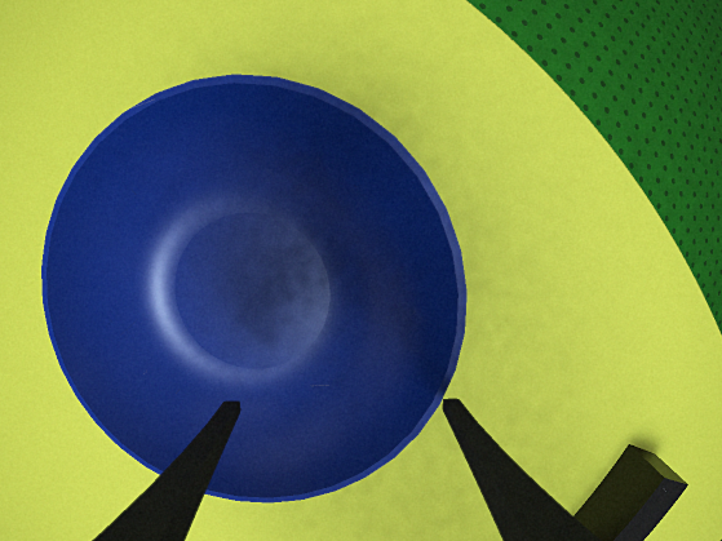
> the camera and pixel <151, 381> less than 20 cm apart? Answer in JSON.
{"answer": true}
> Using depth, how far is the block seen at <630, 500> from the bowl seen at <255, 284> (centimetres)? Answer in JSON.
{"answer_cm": 24.3}
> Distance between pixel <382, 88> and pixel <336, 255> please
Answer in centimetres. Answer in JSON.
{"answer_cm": 7.2}
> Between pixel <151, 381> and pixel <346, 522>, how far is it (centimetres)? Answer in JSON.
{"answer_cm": 13.0}
